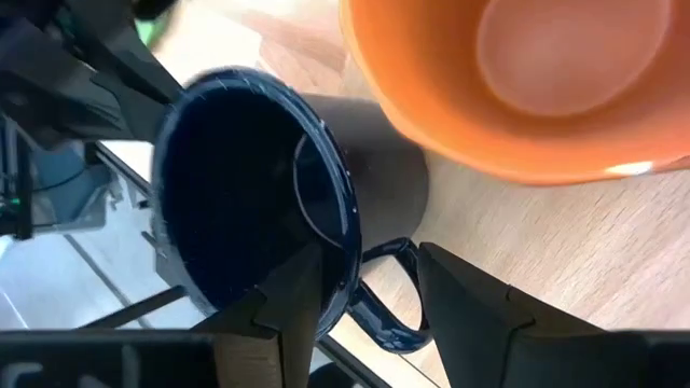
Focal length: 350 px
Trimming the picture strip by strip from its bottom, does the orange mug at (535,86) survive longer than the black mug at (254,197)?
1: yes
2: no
1
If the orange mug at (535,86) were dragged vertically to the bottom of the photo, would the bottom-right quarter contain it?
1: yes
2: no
1
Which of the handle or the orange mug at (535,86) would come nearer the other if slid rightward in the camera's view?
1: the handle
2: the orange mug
1
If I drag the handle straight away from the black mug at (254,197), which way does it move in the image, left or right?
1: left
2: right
2
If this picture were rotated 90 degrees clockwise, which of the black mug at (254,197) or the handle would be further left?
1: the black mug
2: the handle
2
